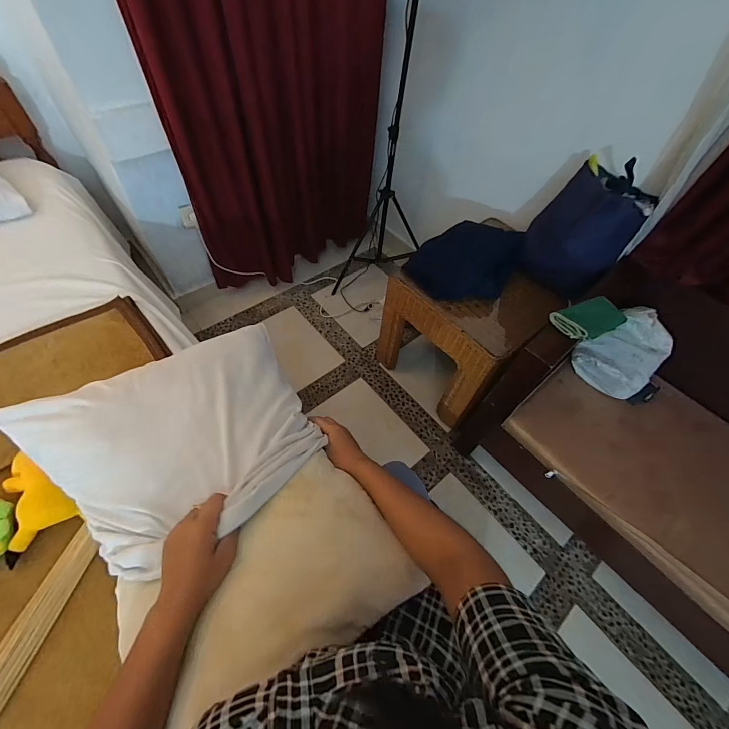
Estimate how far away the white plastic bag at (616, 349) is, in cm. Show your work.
Edge pixels: (586, 383), (664, 326)
Physical size ≈ 27.8 cm
Size in pixels = sqrt((664 - 586)^2 + (383 - 326)^2) = 97 px
Focal length ≈ 340 px
Depth = focal length * physical size / size in pixels = 340 * 27.8 / 97 = 97.4 cm
